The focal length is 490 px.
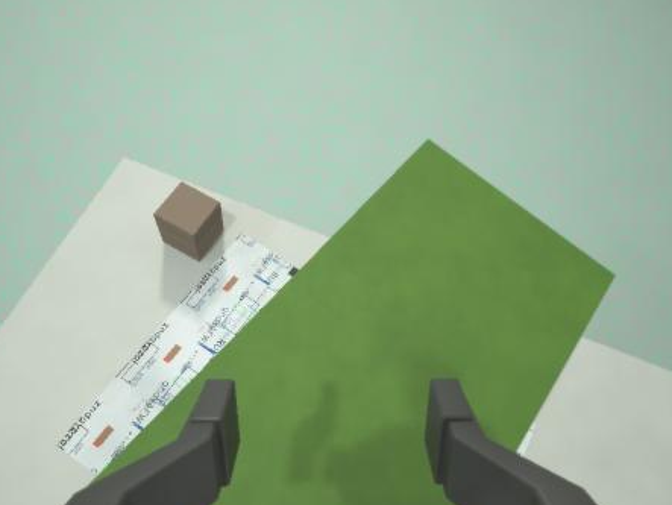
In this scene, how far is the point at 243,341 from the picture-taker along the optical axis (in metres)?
0.39

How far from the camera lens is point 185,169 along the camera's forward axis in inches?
48.06

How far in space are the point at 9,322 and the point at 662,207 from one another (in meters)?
1.58

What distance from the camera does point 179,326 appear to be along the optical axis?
1.289ft

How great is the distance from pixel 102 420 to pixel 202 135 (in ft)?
3.36

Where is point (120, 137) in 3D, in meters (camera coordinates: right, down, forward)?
(-0.533, -0.285, 1.233)

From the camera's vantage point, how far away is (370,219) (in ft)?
1.52

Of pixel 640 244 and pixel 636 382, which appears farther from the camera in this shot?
pixel 640 244

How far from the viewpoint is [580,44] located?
166.7 cm

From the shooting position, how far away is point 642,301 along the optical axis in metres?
1.25

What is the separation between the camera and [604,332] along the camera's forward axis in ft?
3.91

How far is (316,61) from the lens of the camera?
56.97 inches

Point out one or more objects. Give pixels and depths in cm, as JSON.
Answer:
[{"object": "block", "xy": [190, 222], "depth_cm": 38.2}]

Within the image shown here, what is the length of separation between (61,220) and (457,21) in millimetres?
1325

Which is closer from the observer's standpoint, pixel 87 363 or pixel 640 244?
pixel 87 363

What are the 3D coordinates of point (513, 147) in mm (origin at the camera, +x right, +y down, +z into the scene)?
(512, -302, 1414)

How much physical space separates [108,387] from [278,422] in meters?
0.13
